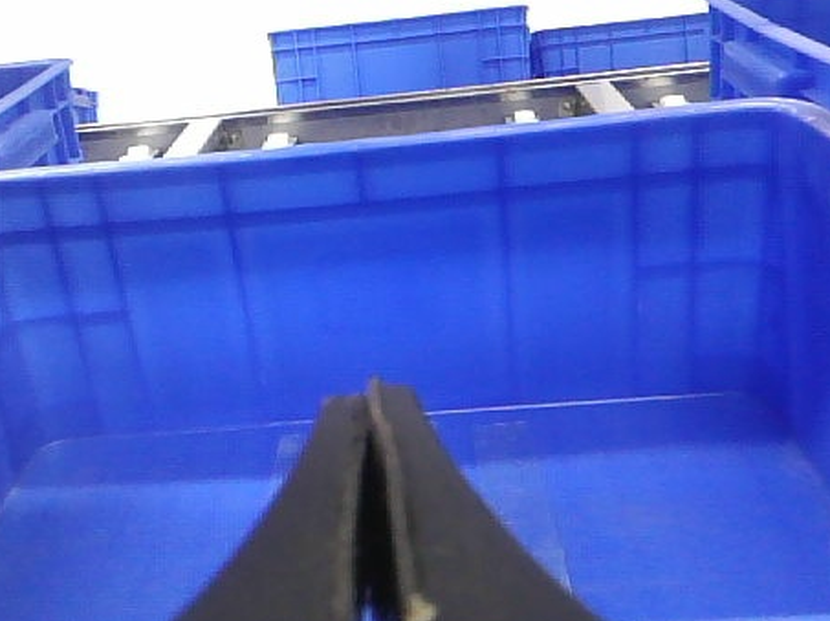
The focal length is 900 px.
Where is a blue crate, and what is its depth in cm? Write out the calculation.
Location: (457, 50)
Opposite edges: (275, 68), (526, 42)
Size in pixels = √((526 − 275)² + (68 − 42)²) = 252 px
Actual size ≈ 41.3 cm
Distance from the camera = focal length × actual size / size in pixels = 900 × 41.3 / 252 = 147.5 cm
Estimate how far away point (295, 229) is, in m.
0.459
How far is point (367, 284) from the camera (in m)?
0.469
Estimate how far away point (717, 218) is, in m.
0.448
